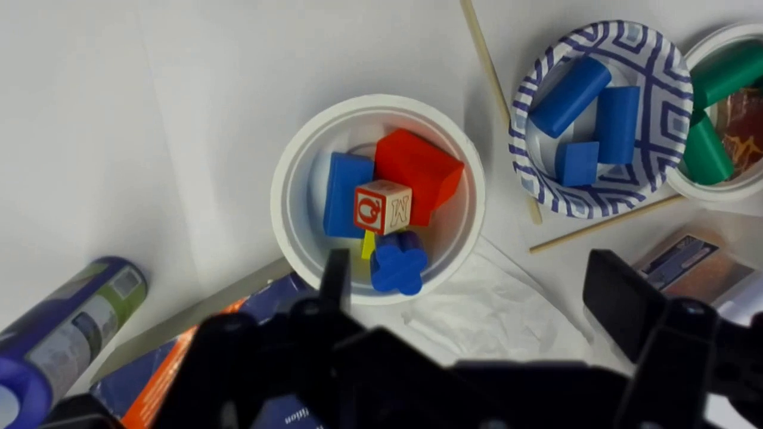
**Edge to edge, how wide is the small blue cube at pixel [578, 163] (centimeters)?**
3.4 cm

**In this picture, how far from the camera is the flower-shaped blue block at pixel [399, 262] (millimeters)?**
The depth is 309 mm.

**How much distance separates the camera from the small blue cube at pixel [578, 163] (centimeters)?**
About 37.4 cm.

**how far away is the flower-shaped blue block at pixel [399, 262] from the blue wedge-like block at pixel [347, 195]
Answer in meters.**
Looks like 0.070 m.

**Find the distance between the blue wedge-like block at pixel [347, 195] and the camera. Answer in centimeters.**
It's roughly 34.1 cm from the lens.

